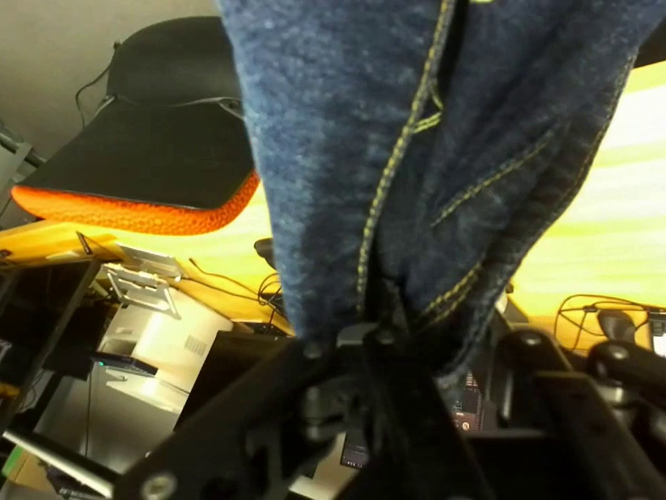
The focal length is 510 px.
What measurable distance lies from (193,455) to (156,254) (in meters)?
1.520

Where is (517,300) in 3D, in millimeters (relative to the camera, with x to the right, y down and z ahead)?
(401, 110, 1110)

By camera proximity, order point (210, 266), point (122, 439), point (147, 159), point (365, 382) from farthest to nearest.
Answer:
point (122, 439), point (210, 266), point (147, 159), point (365, 382)

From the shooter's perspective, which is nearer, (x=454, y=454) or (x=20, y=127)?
(x=454, y=454)

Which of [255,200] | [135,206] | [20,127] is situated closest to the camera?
[135,206]

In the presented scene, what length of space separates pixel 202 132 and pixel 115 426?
148.7 centimetres

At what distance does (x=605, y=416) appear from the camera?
0.091m

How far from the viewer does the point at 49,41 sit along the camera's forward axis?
6.917 ft

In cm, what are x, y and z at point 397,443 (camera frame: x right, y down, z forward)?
(1.1, 3.2, 8.5)

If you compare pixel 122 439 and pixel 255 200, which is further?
pixel 122 439

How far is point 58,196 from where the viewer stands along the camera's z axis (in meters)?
0.906

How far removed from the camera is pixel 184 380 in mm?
1504

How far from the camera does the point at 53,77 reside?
233.5cm

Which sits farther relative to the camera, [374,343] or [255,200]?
[255,200]

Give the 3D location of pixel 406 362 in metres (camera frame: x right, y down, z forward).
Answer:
(0.016, 0.025, 0.112)

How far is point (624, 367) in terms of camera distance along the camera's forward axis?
0.113 m

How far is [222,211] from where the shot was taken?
0.868 m

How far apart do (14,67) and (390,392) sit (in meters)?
2.839

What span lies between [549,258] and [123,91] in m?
0.937

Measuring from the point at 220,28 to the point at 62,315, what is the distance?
41.71 inches

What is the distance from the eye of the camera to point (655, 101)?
603 millimetres

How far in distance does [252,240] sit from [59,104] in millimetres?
1870

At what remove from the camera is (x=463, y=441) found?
84 mm
